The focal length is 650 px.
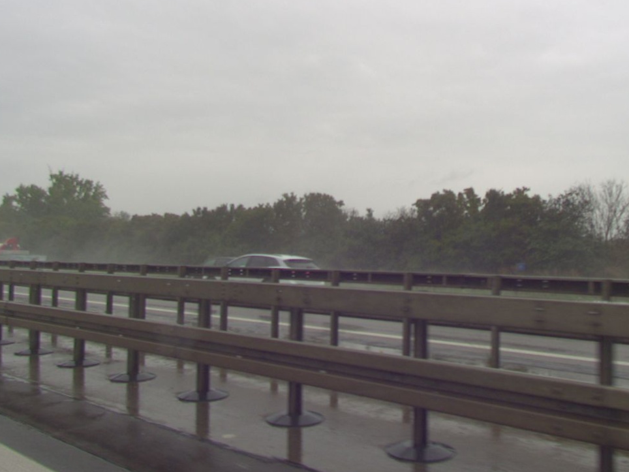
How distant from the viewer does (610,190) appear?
2857 cm

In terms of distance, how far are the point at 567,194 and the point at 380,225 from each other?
10946mm

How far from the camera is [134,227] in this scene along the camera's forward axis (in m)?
58.6

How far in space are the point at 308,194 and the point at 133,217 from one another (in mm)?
20228

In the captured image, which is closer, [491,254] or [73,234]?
[491,254]

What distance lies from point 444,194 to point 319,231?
36.0ft

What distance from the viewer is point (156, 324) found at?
12.8 m

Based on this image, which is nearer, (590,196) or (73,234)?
(590,196)

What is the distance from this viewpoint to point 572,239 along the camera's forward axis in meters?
28.3

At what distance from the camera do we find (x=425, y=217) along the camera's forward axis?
35.1 meters

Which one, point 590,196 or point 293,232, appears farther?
point 293,232

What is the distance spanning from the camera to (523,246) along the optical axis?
3019cm

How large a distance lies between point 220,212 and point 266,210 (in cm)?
706

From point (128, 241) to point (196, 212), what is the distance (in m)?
9.63

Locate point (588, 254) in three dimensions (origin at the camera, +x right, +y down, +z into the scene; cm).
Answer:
(1196, 79, 2760)

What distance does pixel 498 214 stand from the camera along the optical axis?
33042 mm

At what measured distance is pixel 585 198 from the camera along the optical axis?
29955 millimetres

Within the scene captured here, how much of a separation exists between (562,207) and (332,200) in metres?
17.2

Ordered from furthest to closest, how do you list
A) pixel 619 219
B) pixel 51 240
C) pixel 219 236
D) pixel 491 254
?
pixel 51 240 > pixel 219 236 > pixel 491 254 > pixel 619 219

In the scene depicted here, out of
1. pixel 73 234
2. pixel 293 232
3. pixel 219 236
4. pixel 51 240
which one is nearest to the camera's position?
pixel 293 232

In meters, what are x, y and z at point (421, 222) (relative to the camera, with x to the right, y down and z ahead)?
(5.92, -0.70, 35.53)

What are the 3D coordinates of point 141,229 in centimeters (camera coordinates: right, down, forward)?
(-1426, -55, 5529)

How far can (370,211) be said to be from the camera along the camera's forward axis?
3785cm
